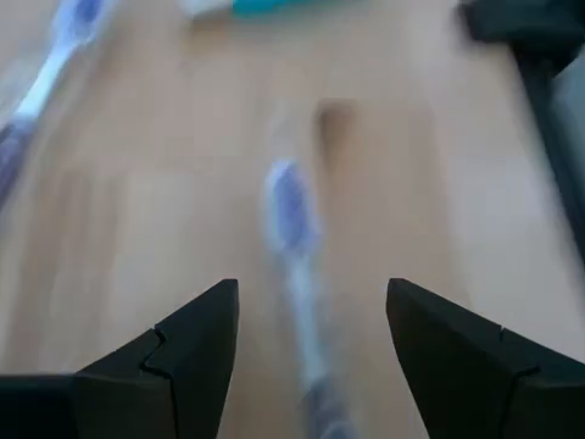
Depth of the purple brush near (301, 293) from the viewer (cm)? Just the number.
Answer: 12.2
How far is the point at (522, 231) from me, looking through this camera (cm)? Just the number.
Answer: 14.4
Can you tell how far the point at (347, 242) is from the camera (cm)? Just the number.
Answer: 13.2
